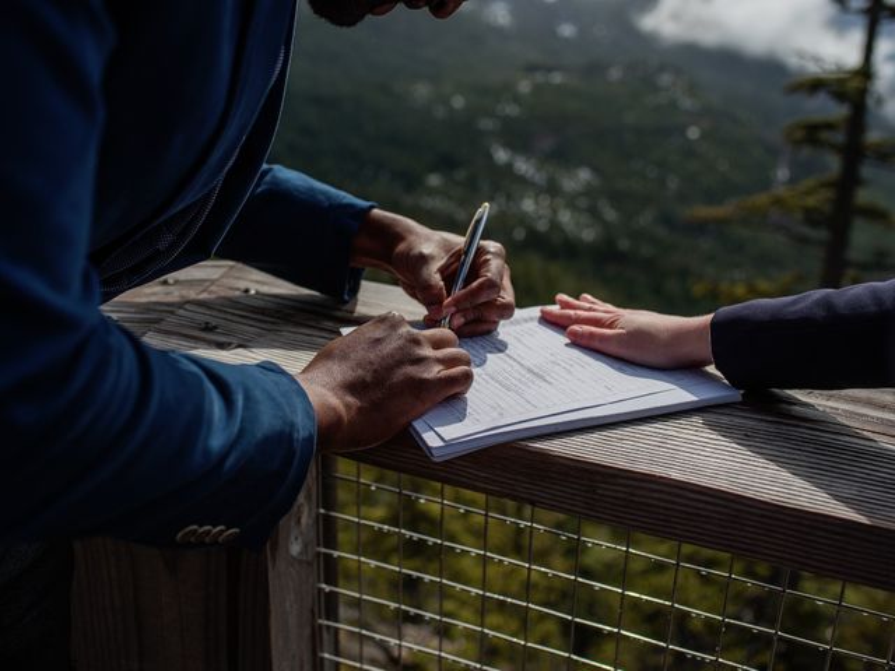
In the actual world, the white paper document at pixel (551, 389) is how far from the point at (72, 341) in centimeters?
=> 39.8
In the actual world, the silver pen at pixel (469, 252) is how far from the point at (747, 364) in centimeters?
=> 29.1
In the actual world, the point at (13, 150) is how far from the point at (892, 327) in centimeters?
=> 63.3
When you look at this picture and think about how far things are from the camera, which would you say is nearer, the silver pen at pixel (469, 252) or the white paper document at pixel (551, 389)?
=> white paper document
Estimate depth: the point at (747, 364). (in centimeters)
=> 105.2
